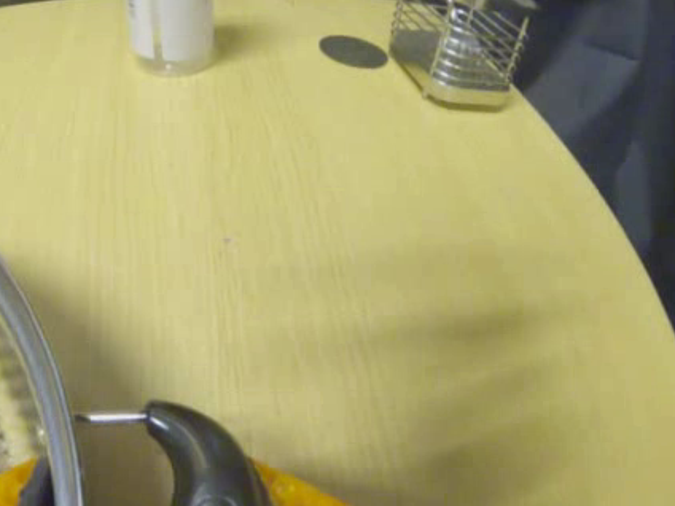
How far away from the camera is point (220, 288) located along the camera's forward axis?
0.23 metres

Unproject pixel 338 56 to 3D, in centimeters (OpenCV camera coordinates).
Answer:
(1.1, -17.5, 38.5)

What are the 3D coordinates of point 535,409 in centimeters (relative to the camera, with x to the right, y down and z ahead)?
(10.2, 8.0, 22.5)

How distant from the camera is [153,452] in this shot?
0.563 feet

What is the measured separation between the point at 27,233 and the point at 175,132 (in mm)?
115

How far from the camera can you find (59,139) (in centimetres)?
26.6

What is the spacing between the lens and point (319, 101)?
33.7 centimetres

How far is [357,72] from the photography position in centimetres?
37.5

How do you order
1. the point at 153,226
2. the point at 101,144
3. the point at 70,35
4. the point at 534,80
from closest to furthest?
the point at 153,226
the point at 101,144
the point at 70,35
the point at 534,80

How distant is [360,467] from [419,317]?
0.08 meters

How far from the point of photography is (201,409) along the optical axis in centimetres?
18.9

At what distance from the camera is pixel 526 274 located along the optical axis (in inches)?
10.91

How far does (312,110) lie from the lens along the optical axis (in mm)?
329

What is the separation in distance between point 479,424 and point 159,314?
155 mm

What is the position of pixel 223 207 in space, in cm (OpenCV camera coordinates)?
(-5.8, -2.7, 25.8)

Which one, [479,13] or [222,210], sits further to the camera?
[479,13]

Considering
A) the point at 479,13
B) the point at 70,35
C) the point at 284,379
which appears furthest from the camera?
the point at 70,35

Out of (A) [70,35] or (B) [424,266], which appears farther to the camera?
(A) [70,35]

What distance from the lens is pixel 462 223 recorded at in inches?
11.43

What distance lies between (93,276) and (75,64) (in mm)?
219

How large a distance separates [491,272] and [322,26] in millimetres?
292

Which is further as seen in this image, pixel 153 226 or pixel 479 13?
pixel 479 13

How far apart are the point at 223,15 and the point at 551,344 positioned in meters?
0.39
